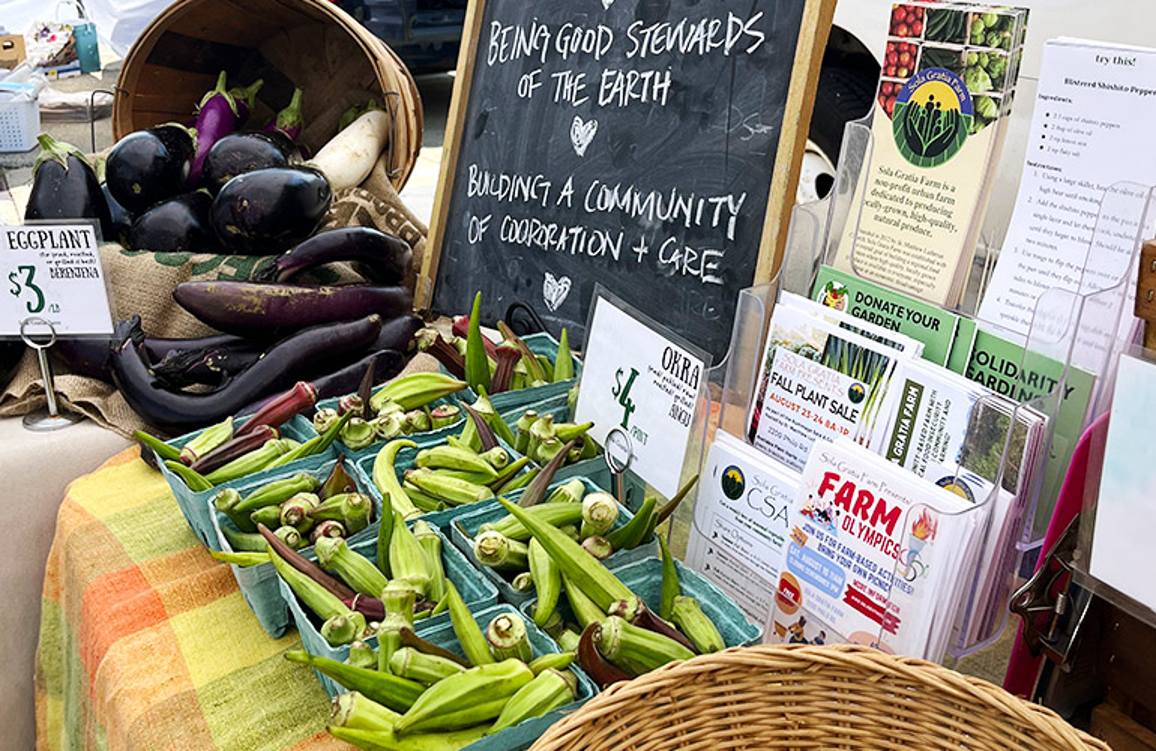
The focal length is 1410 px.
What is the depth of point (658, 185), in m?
1.21
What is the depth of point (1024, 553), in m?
0.84
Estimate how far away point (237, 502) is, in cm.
96.5
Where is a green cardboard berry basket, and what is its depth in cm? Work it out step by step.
Location: (689, 588)
Edge pixels: (524, 603), (761, 627)
Size in pixels = sqrt((761 - 524)^2 + (627 - 603)^2) = 238 px
Physical size: about 15.0 cm
Depth = focal length * physical size / size in pixels = 1410 * 15.0 / 238 = 88.9 cm
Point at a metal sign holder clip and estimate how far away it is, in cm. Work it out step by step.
Location: (51, 407)
Edge pixels: (35, 319), (53, 430)
Size in pixels = sqrt((53 - 35)^2 + (430 - 319)^2) = 112 px
Physical size: about 9.6 cm
Depth = focal length * physical size / size in pixels = 1410 * 9.6 / 112 = 120.9 cm
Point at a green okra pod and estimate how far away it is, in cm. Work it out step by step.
Location: (364, 681)
Edge pixels: (285, 652), (416, 699)
Size in pixels = sqrt((416 - 285)^2 + (699 - 652)^2) = 139 px
Physical size: about 8.1 cm
Depth = focal length * physical size / size in pixels = 1410 * 8.1 / 139 = 82.2 cm
